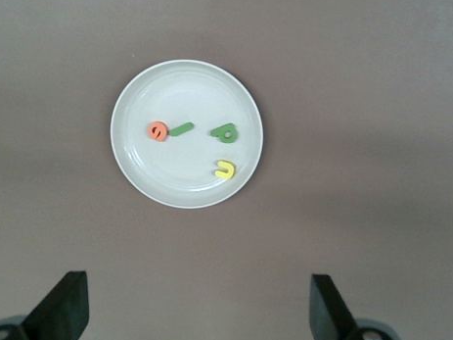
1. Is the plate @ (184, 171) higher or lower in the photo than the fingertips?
higher
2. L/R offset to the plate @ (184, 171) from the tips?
1.8 in left
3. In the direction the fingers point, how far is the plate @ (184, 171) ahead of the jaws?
14.3 in
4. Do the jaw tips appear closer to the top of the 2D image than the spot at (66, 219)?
no
